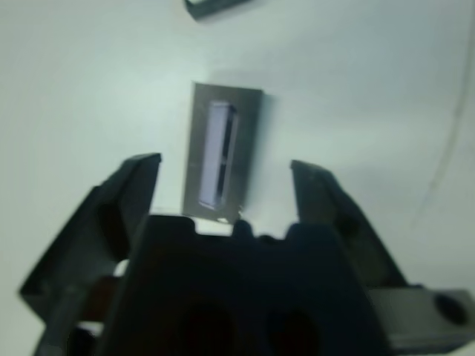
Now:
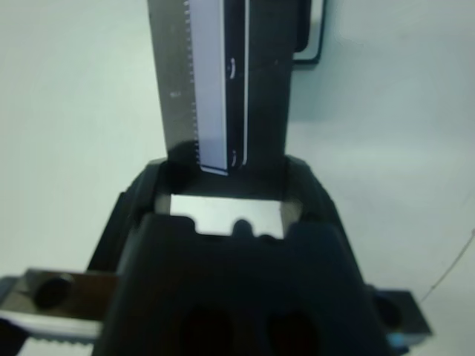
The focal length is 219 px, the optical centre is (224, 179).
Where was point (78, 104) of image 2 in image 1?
[52, 98]
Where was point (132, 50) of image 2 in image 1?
[88, 34]
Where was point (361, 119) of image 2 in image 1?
[304, 33]
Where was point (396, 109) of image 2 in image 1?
[334, 14]
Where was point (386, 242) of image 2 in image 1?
[366, 149]
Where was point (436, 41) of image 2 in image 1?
out of view
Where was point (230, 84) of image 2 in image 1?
moved
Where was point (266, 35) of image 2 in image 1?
moved
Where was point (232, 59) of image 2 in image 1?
moved
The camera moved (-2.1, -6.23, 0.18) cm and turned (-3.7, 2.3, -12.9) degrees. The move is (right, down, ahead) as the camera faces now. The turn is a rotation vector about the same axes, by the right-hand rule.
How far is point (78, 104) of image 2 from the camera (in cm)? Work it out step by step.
In image 1: (52, 98)
Lens distortion: small
Without the rotation = (52, 98) rotated by (3.7, -2.3, 12.9) degrees = (57, 38)
Shift in y = 38 - 104 = -66 px
Pixels from centre = 38 - 179 = -141 px
Depth = (focal length * move down - pixels from centre * move ahead) / shift = (219 * (-6.23) - (-141) * 0.18) / (-66) = (-1364.37 - (-25.38)) / (-66) = -1338.99 / (-66) = 20.3 cm
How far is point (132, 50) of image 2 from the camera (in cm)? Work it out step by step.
In image 1: (88, 34)
Lens distortion: small
Without the rotation = (88, 34) rotated by (3.7, -2.3, 12.9) degrees = (109, -22)
Shift in y = -22 - 50 = -72 px
Pixels from centre = -22 - 179 = -201 px
Depth = (focal length * move down - pixels from centre * move ahead) / shift = (219 * (-6.23) - (-201) * 0.18) / (-72) = (-1364.37 - (-36.18)) / (-72) = -1328.19 / (-72) = 18.4 cm
